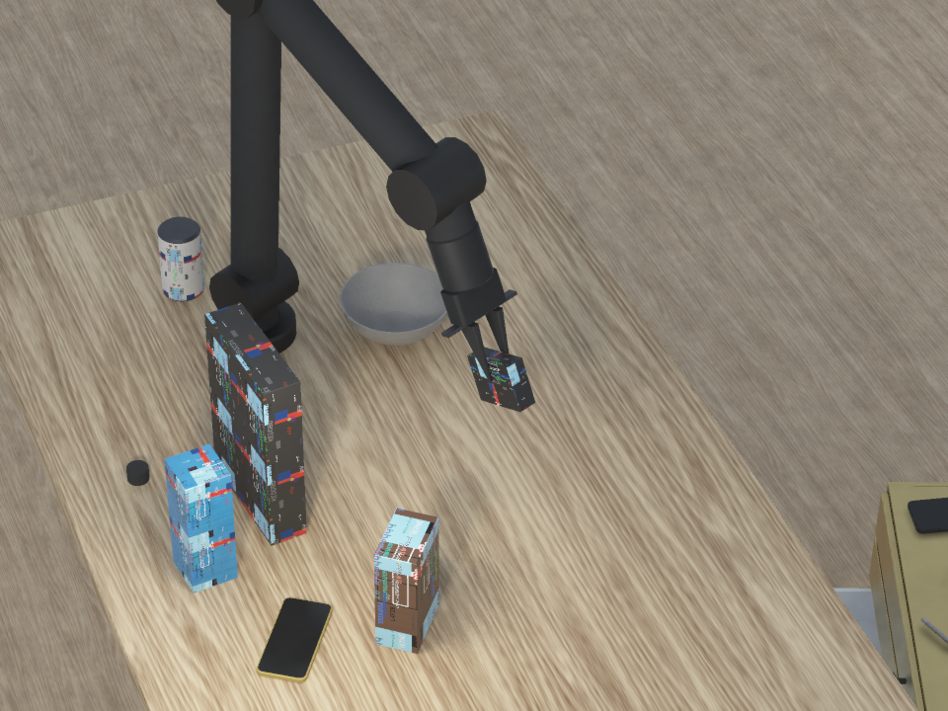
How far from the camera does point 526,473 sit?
394.9cm

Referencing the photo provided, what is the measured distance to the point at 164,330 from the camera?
4187 millimetres

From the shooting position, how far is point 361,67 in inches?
144.81

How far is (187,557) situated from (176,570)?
7.2cm

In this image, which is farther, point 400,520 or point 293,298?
point 293,298

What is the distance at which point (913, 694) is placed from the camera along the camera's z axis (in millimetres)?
4203

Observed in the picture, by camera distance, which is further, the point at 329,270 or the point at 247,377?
the point at 329,270

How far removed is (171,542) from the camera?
150.90 inches

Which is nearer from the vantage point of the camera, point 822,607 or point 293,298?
point 822,607

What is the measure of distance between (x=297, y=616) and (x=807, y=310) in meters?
2.260

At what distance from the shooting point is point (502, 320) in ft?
12.372

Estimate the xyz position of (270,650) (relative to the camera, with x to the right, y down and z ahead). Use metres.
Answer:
(-0.275, 0.397, 3.665)

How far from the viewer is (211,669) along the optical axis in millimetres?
3650

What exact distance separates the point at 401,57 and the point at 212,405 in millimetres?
2670

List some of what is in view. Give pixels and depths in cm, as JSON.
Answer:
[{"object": "box", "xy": [406, 581], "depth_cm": 358.9}]

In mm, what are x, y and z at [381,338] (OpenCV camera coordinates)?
(-139, -26, 4109)

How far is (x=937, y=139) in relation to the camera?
6190 mm

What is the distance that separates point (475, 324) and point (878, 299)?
2.179m
